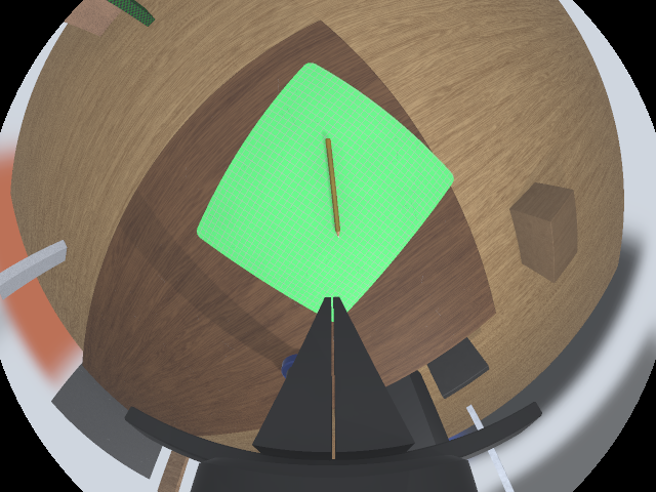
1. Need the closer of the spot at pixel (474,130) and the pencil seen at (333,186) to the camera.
I'd say the pencil seen at (333,186).
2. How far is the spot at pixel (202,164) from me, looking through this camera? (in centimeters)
Looks like 28.4 centimeters.
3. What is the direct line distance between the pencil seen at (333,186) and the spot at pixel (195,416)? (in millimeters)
Estimated: 951 millimeters.
